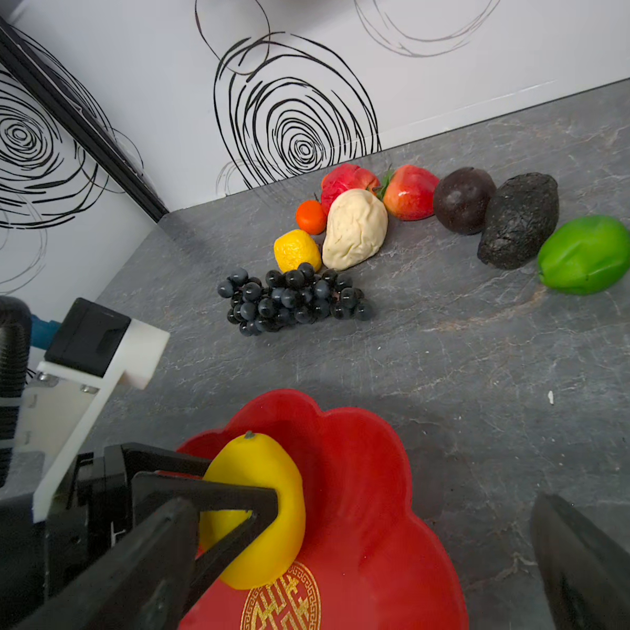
If the gripper moves right, does it get farther from the strawberry seen at (348,178)?
yes
which direction does the lime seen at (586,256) need to be dragged to reach the large lemon seen at (253,460), right or left?
left
is the red bowl seen at (372,574) left or right of the lime in this picture?
left
I need the image direction: is the red bowl seen at (372,574) up or down from the smaller lemon seen at (295,248) in this shot?
down
Horizontally in the photo, is the path from the lime to the smaller lemon seen at (295,248) to the right or to the left?
left
If the robot picked up the red bowl seen at (372,574) and carried it to the strawberry seen at (348,178), would that object end up farther from the camera or closer to it than where it started?
farther
